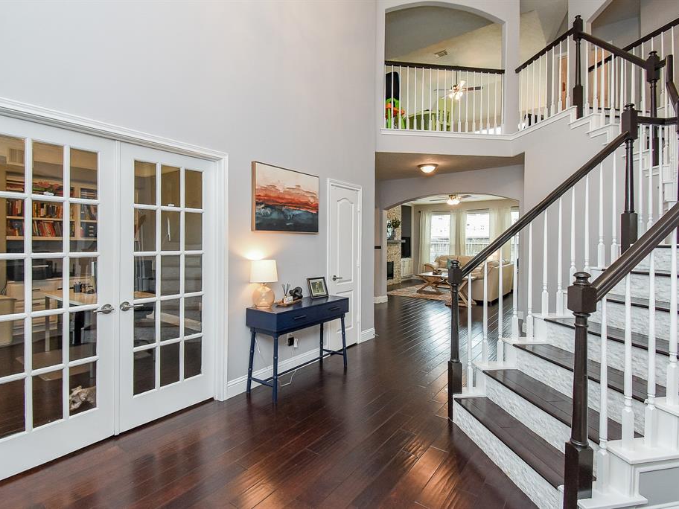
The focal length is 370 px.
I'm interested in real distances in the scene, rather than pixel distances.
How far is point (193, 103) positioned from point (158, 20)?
22.7 inches

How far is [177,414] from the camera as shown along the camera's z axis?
2.94 m

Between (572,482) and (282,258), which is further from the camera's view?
(282,258)

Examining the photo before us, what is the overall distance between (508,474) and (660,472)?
0.75 meters

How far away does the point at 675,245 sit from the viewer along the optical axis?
67.6 inches

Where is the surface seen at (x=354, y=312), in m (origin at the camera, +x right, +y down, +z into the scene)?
(0.20, 0.78, 5.02)

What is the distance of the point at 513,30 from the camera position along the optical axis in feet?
20.2

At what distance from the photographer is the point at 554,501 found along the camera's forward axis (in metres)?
1.82

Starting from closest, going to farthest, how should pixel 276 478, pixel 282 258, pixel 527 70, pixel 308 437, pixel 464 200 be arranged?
pixel 276 478 < pixel 308 437 < pixel 282 258 < pixel 527 70 < pixel 464 200

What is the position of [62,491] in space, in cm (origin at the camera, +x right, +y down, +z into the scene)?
(-150, 129, 200)

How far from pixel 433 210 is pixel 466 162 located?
747 cm

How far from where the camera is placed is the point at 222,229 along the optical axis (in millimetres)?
3174

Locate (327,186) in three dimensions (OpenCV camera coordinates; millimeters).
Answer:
(-140, -807, 4440)

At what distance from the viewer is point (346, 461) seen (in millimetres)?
2355

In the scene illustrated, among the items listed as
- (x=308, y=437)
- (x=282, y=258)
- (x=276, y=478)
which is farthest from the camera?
(x=282, y=258)

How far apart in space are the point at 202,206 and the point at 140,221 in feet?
1.74

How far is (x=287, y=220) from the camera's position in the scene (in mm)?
3837

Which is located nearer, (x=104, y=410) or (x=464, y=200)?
(x=104, y=410)

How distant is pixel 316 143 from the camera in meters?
4.24

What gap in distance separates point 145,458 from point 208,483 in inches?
20.5

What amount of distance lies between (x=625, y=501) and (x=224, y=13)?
4063 mm

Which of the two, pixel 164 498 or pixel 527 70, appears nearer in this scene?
pixel 164 498

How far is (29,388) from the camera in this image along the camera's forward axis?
2160 mm
